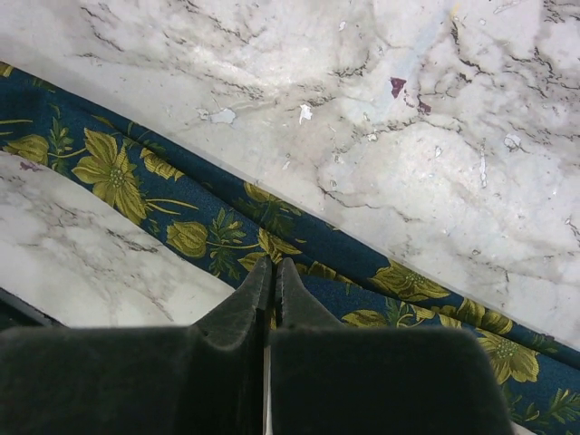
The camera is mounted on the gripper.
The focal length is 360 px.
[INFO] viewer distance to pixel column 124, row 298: 20.3 centimeters
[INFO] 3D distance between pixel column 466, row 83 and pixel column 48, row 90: 20.8 centimeters
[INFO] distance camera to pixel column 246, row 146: 18.2 centimeters
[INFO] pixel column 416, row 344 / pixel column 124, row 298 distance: 20.4 centimeters
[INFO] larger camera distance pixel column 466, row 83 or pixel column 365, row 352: pixel column 466, row 83
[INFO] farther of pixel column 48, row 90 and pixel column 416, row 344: pixel column 48, row 90
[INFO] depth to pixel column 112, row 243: 19.8 centimeters
